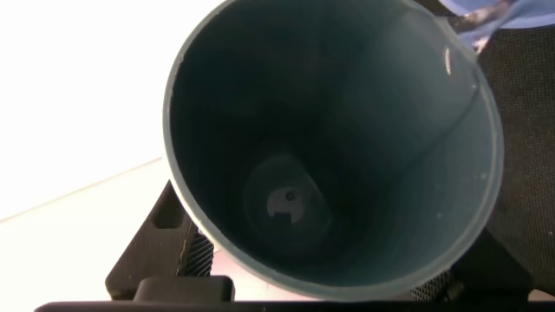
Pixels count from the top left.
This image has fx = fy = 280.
| sensor-to-point (392,139) distance | 9.8 centimetres. |
| point (520,297) depth estimate | 6.6 centimetres. |
| point (394,109) distance from lens | 9.2 centimetres. |
| point (545,85) depth estimate | 16.7 centimetres. |
